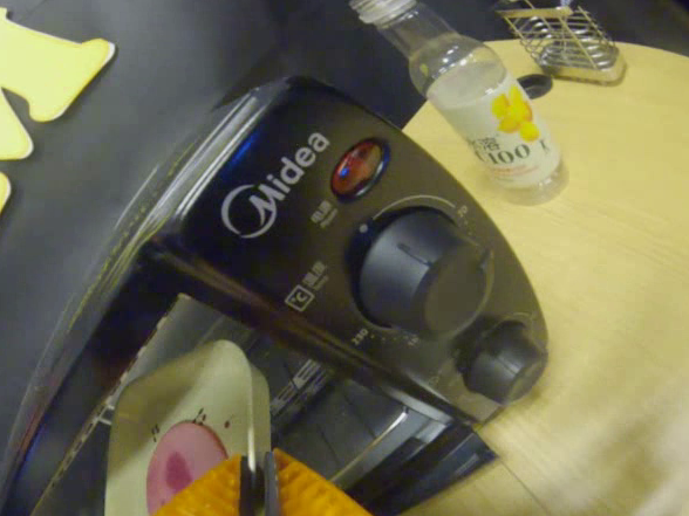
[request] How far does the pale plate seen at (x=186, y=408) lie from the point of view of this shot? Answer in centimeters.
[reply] 17 centimeters
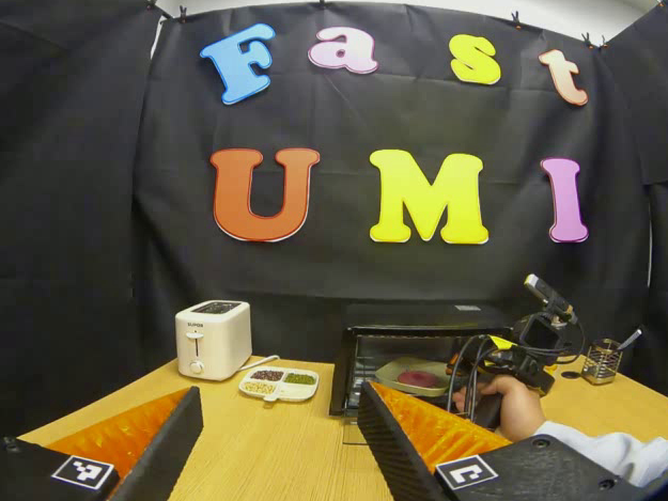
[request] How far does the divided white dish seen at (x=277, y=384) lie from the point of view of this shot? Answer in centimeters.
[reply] 58 centimeters
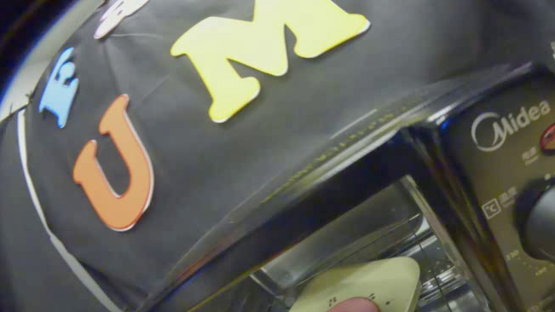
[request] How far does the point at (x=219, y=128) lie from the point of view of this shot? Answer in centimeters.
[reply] 55 centimeters
